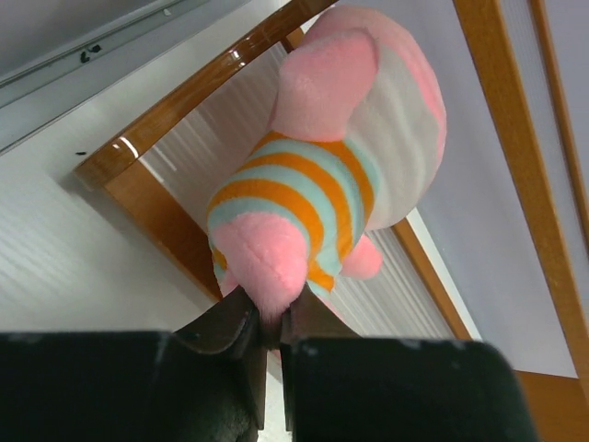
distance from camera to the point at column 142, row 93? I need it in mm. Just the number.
189
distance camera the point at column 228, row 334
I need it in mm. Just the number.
74
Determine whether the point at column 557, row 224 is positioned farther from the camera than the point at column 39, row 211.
No
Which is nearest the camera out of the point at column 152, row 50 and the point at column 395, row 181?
point at column 395, row 181
